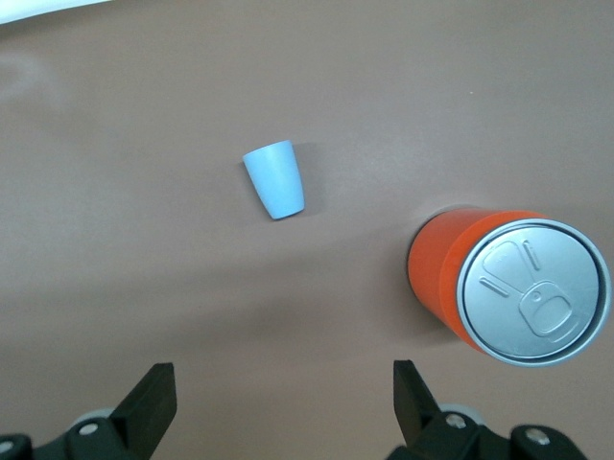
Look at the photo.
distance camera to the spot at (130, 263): 0.620 metres
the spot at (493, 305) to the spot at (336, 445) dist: 0.403 metres
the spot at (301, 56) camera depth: 0.583 metres
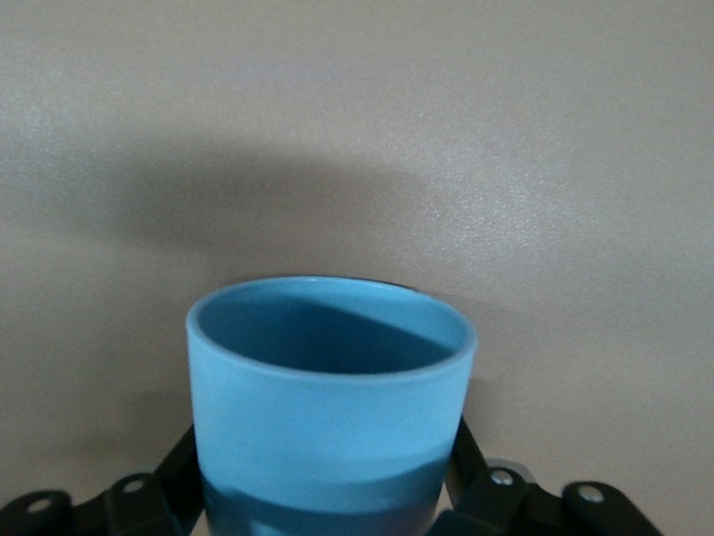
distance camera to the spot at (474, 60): 0.141 metres
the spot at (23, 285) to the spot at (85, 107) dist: 0.065 metres
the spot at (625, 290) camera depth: 0.157 metres
